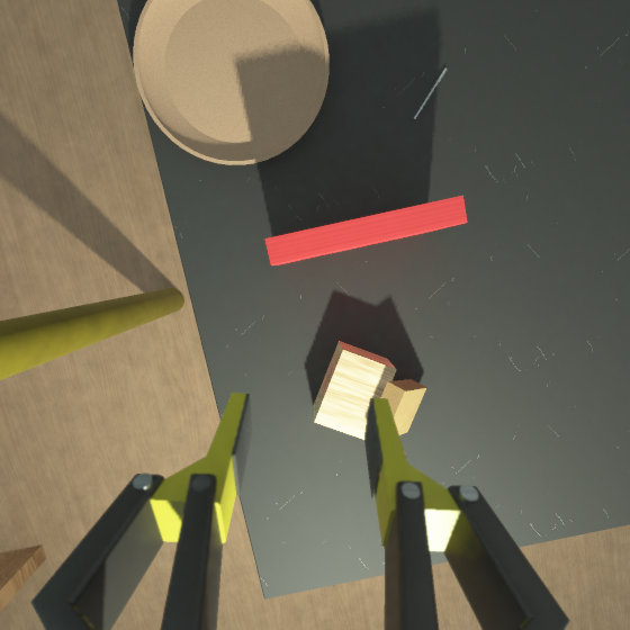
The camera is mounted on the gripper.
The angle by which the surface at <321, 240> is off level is 0°.
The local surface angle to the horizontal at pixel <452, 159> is 0°.
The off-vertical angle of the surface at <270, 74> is 90°.
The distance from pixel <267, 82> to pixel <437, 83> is 19.3 centimetres.
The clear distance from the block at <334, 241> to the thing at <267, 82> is 9.1 centimetres.
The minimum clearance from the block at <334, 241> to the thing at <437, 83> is 10.4 centimetres.
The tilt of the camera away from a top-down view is 8°.
